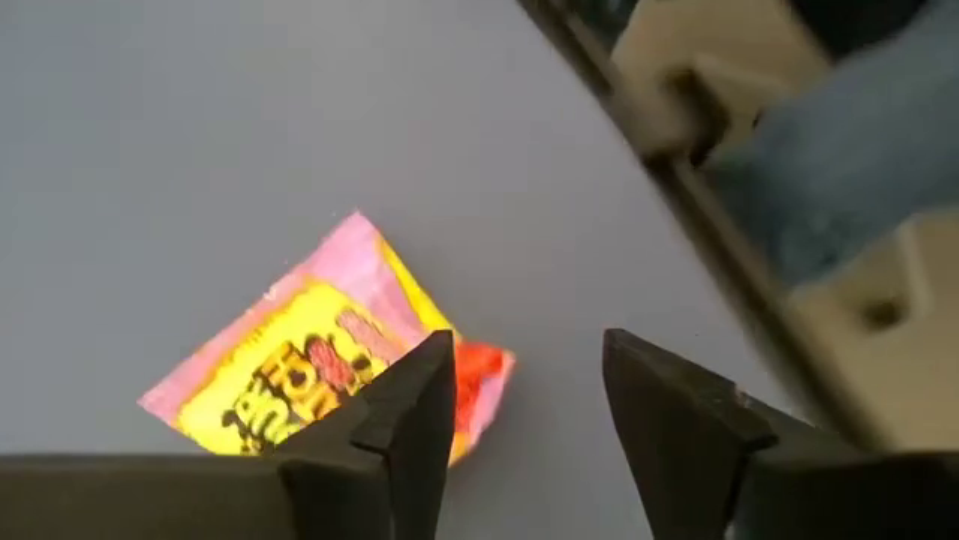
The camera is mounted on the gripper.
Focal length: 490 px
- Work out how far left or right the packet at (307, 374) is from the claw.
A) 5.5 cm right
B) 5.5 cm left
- B) 5.5 cm left
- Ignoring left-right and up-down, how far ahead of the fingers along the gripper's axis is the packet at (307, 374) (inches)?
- 0.5 in
